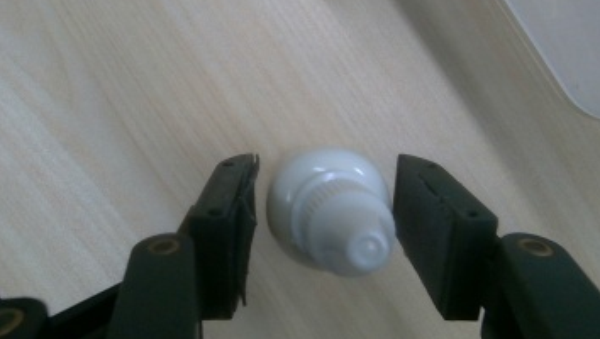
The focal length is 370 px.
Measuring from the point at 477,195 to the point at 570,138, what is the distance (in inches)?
1.77

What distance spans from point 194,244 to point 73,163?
0.090 metres

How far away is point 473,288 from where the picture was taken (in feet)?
0.247

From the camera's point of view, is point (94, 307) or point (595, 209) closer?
point (94, 307)

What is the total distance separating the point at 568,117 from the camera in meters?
0.148

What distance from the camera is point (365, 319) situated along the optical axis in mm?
147

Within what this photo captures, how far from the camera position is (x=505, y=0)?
14.2cm

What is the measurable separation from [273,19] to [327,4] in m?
0.021

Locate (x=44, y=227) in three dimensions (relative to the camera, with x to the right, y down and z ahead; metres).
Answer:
(-0.094, 0.021, 0.133)

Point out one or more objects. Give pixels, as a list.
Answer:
- small white bulb (331, 209)

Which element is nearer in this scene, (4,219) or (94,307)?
(94,307)

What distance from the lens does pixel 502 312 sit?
67mm

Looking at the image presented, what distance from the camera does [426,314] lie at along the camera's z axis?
0.489 ft

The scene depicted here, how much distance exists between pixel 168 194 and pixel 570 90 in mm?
162

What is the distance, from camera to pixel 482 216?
0.239 feet

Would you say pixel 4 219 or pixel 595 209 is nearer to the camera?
pixel 4 219

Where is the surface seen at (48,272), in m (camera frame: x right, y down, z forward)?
(-0.093, 0.038, 0.134)

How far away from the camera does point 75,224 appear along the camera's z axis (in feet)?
0.438
